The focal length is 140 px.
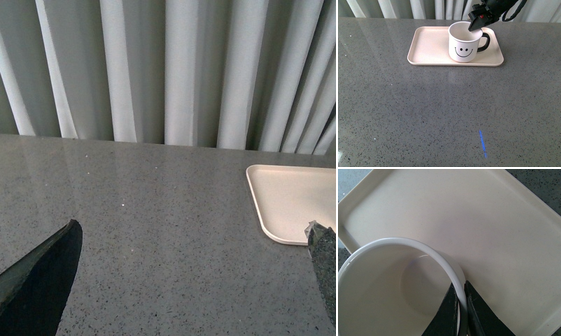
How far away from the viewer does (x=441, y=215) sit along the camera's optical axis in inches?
7.31

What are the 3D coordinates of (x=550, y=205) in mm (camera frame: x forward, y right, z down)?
(174, 127, -60)

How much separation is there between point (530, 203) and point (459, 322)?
0.557ft

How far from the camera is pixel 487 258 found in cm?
17.4

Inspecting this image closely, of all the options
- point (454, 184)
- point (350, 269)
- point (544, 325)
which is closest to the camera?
point (350, 269)

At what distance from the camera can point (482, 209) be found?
18.1 centimetres

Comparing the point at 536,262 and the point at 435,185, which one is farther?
the point at 435,185

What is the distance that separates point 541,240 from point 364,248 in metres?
0.185

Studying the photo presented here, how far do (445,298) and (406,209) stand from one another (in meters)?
0.151

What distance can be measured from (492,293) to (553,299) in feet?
0.229

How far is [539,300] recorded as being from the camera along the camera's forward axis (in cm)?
16.3

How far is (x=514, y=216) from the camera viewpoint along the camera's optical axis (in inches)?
6.93

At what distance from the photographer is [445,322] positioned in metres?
0.062

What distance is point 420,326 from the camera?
0.148 meters

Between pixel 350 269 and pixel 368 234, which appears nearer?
pixel 350 269

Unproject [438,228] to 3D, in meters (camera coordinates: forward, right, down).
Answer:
(0.184, -0.014, -0.031)

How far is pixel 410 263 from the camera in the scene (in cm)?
17.8

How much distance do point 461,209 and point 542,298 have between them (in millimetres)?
147

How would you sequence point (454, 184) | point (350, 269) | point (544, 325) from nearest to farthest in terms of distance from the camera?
point (350, 269) < point (544, 325) < point (454, 184)

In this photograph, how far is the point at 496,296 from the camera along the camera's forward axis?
0.168 m

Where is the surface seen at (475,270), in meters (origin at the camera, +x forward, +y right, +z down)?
(0.174, 0.033, 0.023)

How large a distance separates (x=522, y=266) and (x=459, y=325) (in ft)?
0.413
